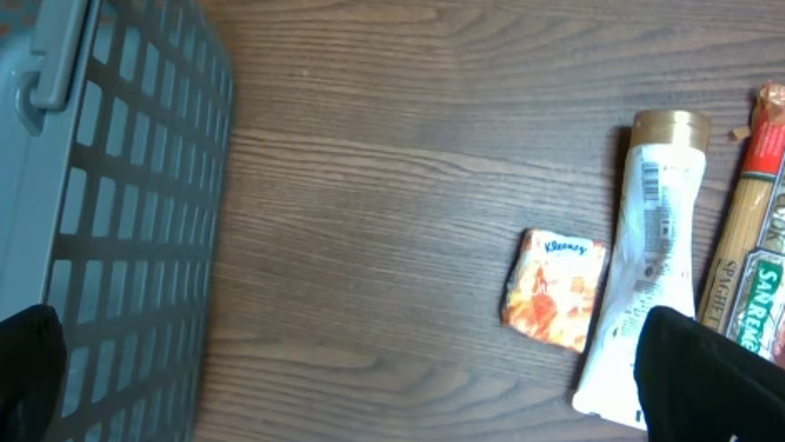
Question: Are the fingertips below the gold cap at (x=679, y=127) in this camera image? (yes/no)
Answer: yes

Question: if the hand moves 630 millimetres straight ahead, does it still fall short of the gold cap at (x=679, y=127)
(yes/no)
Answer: no

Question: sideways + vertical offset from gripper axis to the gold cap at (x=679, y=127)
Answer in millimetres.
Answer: 227 millimetres to the right / 76 millimetres down

